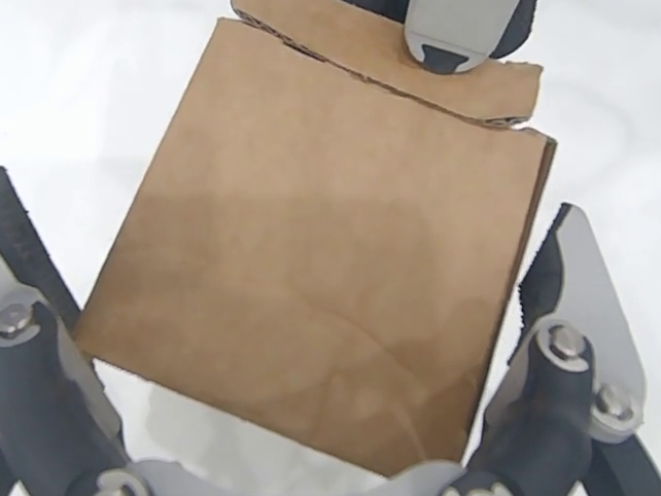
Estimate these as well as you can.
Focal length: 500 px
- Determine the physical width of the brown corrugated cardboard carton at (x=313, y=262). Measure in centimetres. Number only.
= 7.9
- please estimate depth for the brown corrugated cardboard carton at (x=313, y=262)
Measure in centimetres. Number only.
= 9.8
